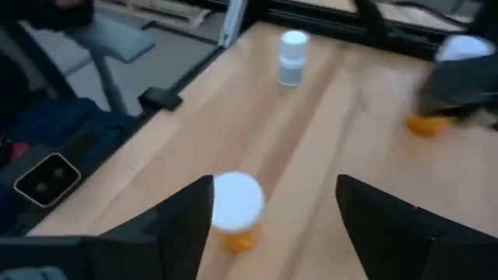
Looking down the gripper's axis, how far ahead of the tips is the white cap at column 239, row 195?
Around 0.059 meters

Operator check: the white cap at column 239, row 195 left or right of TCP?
Left

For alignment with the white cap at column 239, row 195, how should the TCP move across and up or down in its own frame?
Left 0.019 meters / down 0.043 meters

